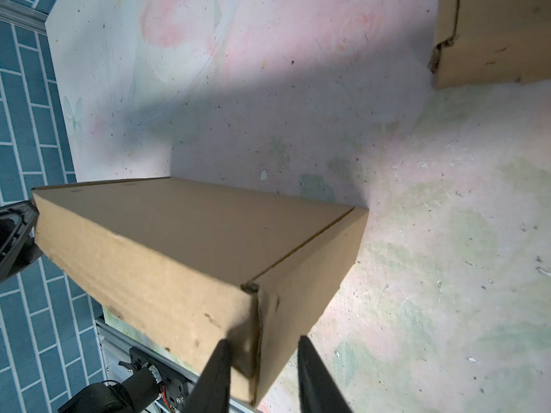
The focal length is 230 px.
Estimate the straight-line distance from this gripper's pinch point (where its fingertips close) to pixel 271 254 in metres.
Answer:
0.038

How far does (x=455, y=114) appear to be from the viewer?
0.578 ft

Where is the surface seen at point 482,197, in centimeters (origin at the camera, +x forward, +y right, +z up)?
(17.4, 14.5, 0.6)

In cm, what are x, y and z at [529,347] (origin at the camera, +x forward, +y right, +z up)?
(17.0, 17.7, -9.2)

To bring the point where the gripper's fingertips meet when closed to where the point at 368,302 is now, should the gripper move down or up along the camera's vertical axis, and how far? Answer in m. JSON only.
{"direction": "down", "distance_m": 0.031}

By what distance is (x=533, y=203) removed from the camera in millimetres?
161

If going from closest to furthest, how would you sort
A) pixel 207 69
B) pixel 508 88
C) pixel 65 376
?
pixel 508 88 → pixel 207 69 → pixel 65 376

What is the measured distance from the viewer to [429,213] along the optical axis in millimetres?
191

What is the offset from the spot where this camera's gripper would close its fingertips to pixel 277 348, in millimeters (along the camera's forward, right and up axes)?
(8, 7, -4)

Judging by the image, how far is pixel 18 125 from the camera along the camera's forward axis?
1.734 ft

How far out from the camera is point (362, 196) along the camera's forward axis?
0.703ft

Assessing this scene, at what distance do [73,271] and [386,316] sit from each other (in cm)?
26.9

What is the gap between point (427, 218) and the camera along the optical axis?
0.629 ft

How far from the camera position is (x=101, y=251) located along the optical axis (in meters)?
0.140

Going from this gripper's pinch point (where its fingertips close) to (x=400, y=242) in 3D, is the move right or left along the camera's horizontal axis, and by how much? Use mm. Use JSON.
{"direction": "right", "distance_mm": 112}

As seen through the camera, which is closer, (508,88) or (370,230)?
(508,88)

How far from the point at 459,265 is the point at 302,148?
0.515ft

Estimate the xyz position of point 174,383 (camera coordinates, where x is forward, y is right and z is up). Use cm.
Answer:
(41.0, -18.9, -30.8)

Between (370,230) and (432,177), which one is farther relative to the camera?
(370,230)

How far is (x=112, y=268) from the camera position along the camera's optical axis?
5.32 inches

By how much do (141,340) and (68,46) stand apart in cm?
61.1

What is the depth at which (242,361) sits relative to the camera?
89 millimetres

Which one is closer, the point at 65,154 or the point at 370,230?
the point at 370,230

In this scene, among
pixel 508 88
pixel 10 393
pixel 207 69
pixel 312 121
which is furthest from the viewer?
pixel 10 393

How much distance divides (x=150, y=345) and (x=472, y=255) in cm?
55.8

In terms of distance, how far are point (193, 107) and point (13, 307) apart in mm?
628

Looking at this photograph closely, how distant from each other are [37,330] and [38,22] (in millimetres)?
706
